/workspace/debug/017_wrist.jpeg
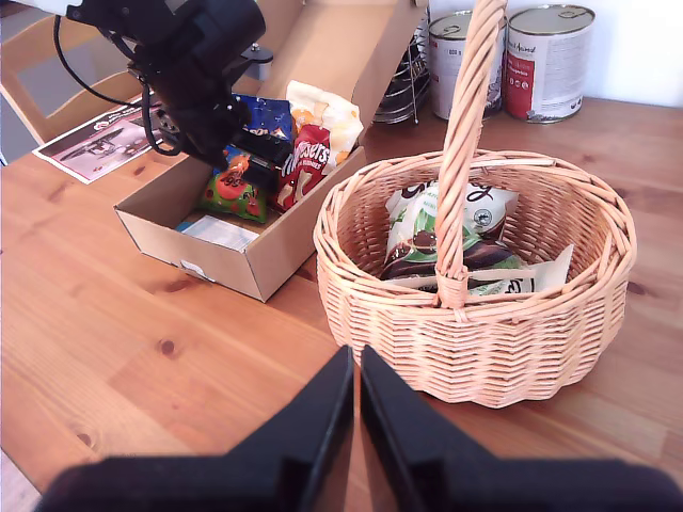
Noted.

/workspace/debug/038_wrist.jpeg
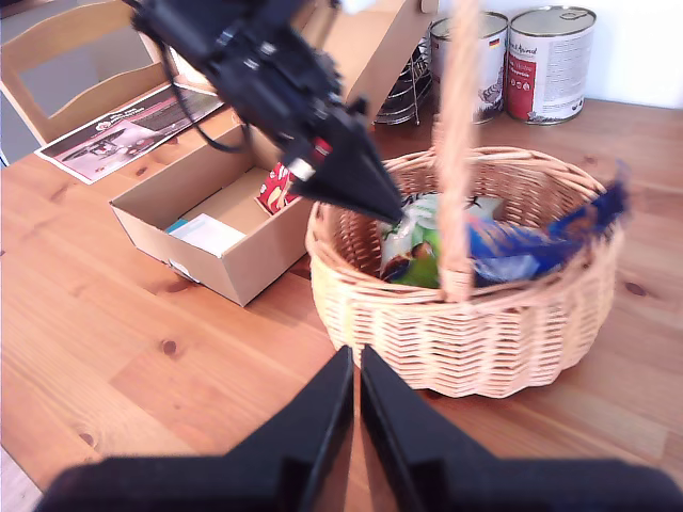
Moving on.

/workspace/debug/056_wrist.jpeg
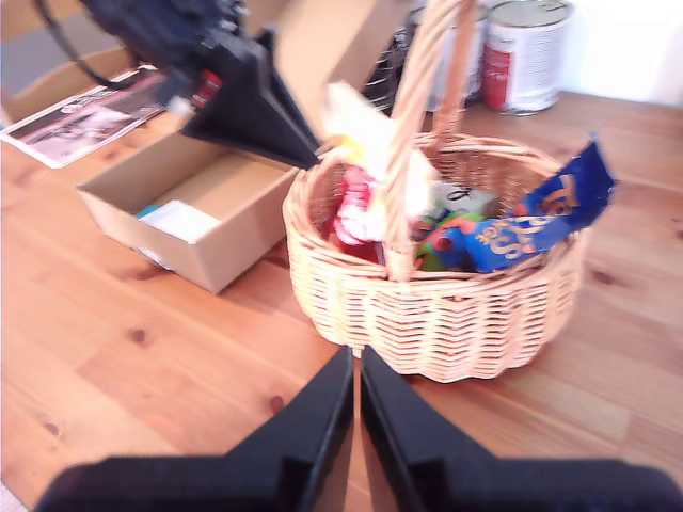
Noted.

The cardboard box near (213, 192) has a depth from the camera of 603 millimeters.
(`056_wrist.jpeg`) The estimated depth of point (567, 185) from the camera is 291 millimeters.
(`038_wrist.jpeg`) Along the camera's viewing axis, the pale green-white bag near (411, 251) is 379 millimeters out.
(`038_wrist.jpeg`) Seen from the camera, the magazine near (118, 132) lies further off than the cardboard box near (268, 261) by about 380 millimeters.
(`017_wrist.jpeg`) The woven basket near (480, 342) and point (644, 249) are 260 millimeters apart.
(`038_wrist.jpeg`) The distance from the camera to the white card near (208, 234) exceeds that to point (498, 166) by 182 millimeters.
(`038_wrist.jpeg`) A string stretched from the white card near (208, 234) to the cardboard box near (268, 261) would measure 133 millimeters.
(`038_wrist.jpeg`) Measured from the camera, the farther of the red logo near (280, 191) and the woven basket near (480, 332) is the red logo.
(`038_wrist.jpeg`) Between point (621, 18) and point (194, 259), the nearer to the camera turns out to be point (194, 259).
